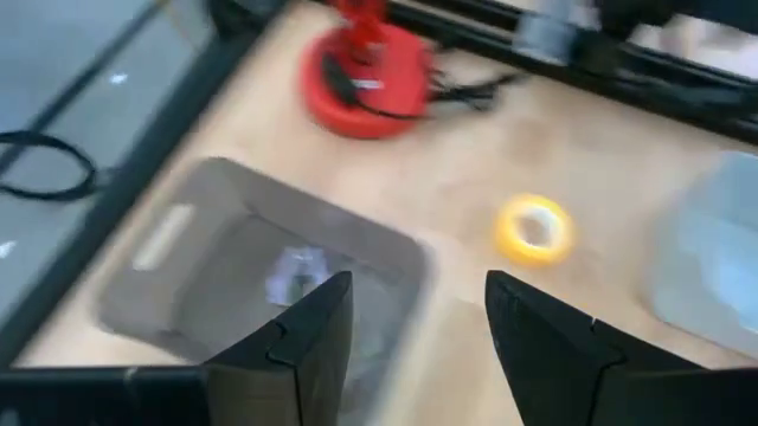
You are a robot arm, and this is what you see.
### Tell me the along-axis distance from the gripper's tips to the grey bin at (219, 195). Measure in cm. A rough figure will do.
Still 20 cm.

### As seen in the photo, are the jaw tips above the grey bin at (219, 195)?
No.

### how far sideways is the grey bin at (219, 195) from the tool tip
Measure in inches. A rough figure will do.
It's 6 in to the left.

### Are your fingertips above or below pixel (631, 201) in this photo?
In the photo, the fingertips are below pixel (631, 201).

